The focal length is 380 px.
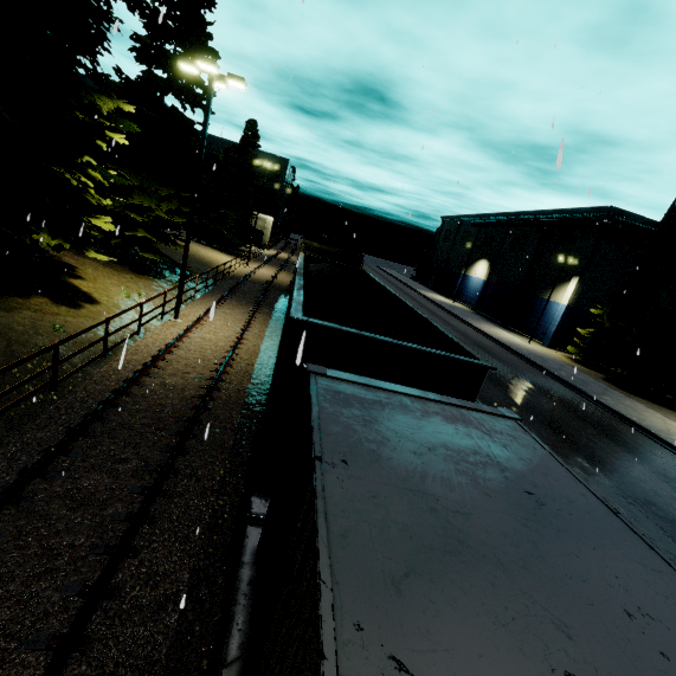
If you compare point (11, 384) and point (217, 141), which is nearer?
point (11, 384)

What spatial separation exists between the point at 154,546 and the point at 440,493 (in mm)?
5628

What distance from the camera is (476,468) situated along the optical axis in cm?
296

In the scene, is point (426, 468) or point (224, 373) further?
point (224, 373)

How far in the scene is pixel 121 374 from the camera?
437 inches

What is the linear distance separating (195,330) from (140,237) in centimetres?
857

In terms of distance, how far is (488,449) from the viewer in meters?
3.35

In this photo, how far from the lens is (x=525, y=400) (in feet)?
69.3

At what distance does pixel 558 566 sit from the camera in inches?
83.3

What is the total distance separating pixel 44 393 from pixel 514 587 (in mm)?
10970

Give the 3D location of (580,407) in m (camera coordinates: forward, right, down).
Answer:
(23.00, 14.81, 4.32)

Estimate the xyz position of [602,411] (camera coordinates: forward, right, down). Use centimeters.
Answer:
(2361, 1654, 465)

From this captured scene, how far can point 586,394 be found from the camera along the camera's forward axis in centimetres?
2606

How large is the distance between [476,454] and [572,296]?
1863 inches

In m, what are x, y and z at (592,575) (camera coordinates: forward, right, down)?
(2.12, 1.46, 1.37)

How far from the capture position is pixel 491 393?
67.8 ft

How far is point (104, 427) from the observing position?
8.55m

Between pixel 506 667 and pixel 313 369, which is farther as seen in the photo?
pixel 313 369

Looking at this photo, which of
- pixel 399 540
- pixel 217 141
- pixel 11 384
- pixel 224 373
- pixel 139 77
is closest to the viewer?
pixel 399 540

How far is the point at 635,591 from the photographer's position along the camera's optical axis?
2.09 metres

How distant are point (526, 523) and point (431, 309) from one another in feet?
160

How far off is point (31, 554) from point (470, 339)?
35.2m

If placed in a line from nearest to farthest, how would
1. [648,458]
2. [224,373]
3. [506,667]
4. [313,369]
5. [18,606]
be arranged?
[506,667]
[313,369]
[18,606]
[224,373]
[648,458]
